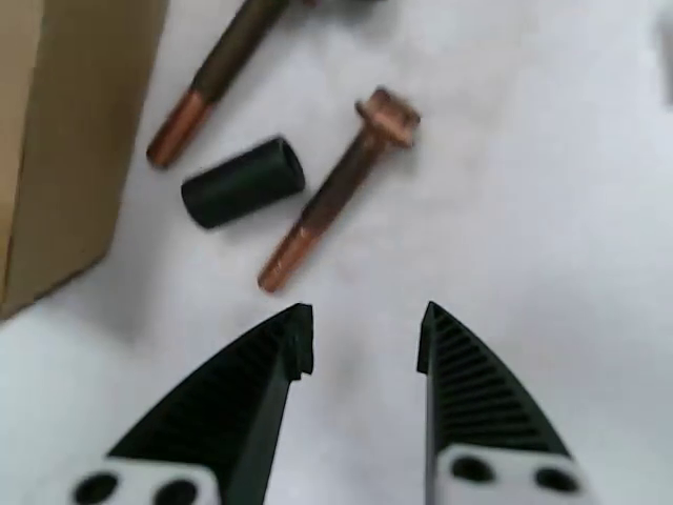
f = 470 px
Measured from the camera, the surface at (20, 326) is 18.7 centimeters away.
Measured from the camera, the surface at (400, 268) is 16.3 centimeters away.
Measured from the camera, the copper bolt at (337, 189) is 14.5 centimeters away.
Measured from the camera, the black sleeve at (243, 182) is 14.3 centimeters away.
Measured from the camera, the surface at (451, 462) is 7.5 centimeters away.
